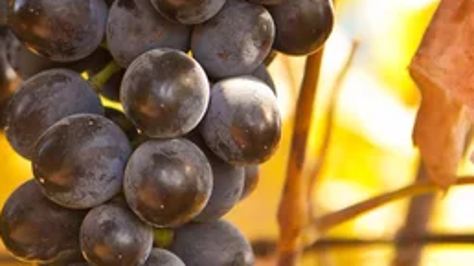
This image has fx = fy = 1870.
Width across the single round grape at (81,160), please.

Around 1.8cm, I'd say.

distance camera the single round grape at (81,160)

Close to 34.2cm.

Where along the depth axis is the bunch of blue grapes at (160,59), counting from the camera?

Depth: 34.5cm.

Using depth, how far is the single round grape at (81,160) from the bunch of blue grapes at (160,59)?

The distance is about 2.4cm.

